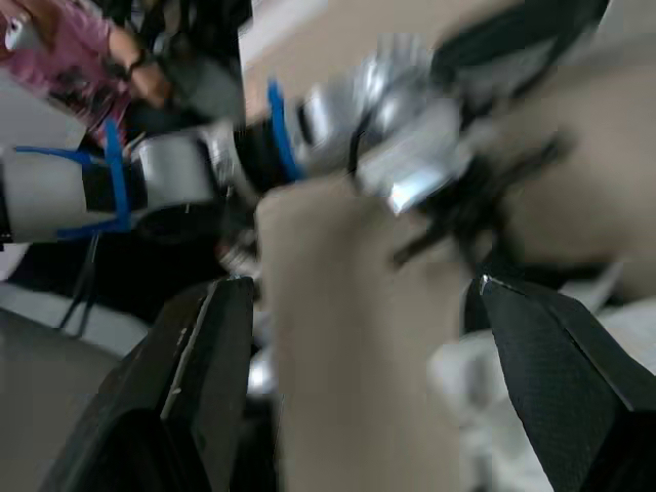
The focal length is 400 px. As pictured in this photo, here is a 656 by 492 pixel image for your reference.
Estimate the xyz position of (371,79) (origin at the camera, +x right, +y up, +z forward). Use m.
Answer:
(0.030, 0.120, 0.285)

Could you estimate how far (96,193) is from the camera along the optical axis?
0.281 metres

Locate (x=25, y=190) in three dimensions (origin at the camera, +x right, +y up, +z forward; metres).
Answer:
(-0.195, 0.037, 0.255)

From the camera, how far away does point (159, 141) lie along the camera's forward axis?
31.1 centimetres

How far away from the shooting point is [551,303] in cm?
7.6

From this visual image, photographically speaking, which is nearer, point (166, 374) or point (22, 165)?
point (166, 374)

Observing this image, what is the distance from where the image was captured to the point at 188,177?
30.6cm

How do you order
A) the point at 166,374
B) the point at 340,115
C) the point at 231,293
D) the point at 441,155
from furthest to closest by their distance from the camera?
the point at 340,115
the point at 441,155
the point at 231,293
the point at 166,374

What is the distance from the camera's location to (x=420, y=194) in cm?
20.8

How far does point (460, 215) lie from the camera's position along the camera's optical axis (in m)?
0.251

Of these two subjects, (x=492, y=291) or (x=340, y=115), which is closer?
(x=492, y=291)

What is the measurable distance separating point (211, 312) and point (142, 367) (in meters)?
0.015

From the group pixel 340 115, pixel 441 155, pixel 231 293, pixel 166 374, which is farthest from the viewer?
pixel 340 115

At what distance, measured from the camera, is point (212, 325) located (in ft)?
0.232

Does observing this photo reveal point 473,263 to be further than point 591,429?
Yes

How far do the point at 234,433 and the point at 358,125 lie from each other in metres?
0.253

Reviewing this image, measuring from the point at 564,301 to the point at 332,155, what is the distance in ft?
0.819

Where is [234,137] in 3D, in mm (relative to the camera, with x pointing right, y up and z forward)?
(-74, 85, 311)

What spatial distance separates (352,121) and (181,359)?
0.260 metres

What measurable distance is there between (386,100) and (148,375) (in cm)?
25.5

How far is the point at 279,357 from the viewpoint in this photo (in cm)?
34.5

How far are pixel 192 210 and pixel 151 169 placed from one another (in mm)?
42

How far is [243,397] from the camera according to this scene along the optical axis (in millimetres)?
85
